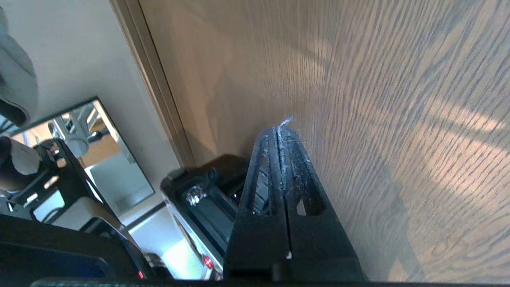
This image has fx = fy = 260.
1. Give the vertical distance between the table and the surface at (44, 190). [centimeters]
40.2 cm
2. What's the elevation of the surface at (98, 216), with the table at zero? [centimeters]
34.4 cm
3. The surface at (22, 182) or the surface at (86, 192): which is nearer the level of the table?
the surface at (86, 192)
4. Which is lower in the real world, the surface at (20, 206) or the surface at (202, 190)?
the surface at (202, 190)
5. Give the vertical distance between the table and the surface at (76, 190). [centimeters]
35.7 cm
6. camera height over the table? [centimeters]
27.9 cm
